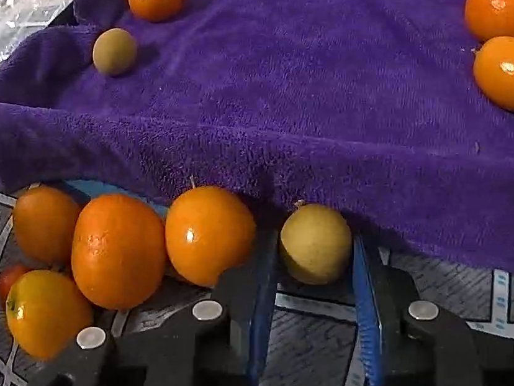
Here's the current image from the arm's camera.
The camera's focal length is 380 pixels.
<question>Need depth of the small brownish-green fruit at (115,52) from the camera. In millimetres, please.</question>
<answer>Close to 188 mm.</answer>
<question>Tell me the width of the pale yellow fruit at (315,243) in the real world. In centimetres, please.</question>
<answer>Somewhere near 2.2 cm.</answer>
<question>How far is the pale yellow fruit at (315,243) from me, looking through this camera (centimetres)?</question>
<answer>It's about 10.8 cm away.</answer>
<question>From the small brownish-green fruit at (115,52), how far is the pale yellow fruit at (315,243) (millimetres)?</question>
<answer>Estimated: 158 mm.</answer>
